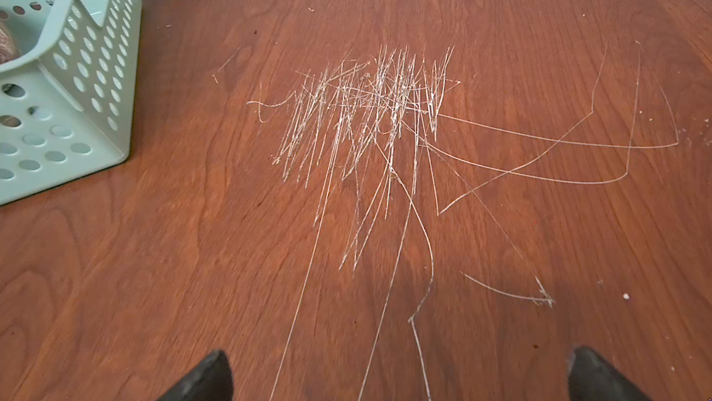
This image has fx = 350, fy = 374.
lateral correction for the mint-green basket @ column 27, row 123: left
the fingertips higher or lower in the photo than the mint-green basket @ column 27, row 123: lower
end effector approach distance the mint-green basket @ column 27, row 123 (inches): 4.9
